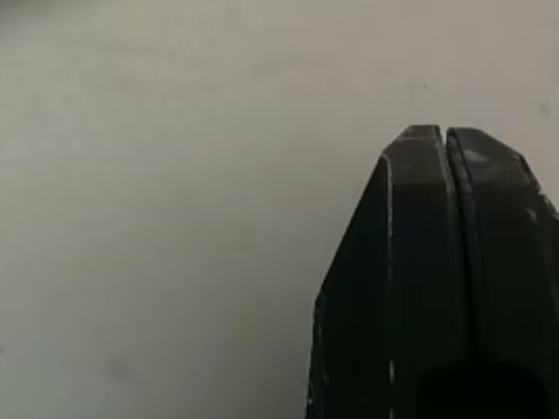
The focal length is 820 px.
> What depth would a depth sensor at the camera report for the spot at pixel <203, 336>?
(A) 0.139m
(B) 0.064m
(A)
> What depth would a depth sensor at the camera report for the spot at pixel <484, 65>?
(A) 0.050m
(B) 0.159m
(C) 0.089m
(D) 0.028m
(B)
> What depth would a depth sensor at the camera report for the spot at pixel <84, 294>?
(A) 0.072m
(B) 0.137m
(B)
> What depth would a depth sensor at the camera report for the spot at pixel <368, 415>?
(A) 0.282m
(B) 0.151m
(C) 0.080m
(C)
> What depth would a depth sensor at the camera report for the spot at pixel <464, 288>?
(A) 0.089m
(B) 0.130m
(A)
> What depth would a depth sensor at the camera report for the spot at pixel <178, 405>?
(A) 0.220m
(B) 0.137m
(B)
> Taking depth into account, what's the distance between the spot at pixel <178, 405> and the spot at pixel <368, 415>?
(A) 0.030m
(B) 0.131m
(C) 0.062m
(C)
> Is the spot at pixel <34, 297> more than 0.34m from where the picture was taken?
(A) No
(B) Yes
(A)
